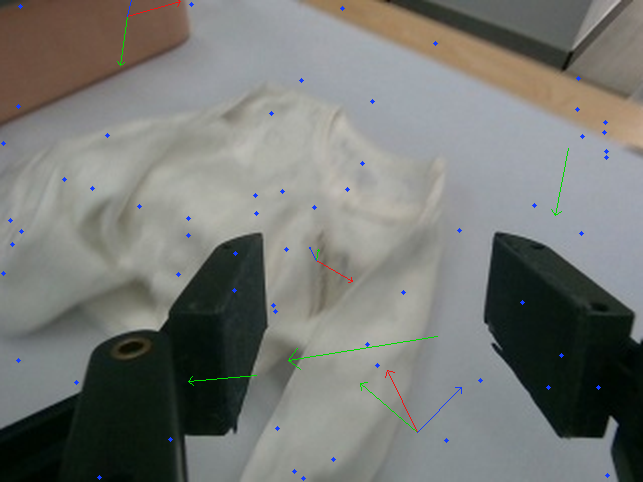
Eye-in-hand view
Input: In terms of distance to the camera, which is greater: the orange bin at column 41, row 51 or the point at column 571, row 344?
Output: The orange bin at column 41, row 51 is the more distant one.
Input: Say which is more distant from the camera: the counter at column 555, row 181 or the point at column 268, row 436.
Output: It's the counter at column 555, row 181.
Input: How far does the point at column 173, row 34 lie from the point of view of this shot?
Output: About 382 mm from the camera.
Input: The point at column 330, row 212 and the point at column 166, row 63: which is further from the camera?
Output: The point at column 166, row 63, it's more distant.
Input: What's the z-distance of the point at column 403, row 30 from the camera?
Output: 453 mm or so.
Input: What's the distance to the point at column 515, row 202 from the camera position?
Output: 275 mm.
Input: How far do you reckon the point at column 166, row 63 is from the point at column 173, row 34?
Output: Roughly 27 mm in a straight line.
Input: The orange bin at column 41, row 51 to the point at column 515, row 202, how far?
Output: I get 343 mm.
